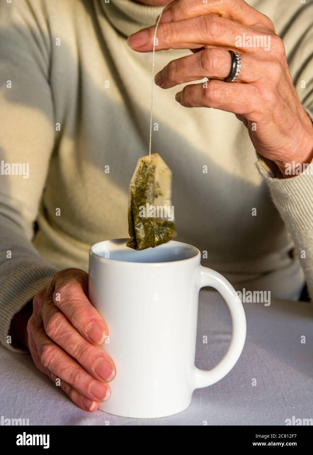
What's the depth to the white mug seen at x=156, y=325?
47.1 cm.
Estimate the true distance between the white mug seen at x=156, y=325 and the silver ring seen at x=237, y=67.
19.5 cm.
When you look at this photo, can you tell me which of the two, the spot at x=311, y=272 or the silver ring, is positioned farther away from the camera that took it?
The spot at x=311, y=272.
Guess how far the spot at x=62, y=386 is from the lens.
51.2 cm.
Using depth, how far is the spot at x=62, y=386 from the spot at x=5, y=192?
27.1 cm.
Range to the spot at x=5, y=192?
72.6 cm.
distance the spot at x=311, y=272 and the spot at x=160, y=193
20.0 cm.
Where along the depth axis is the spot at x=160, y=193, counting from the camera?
53.7 cm.
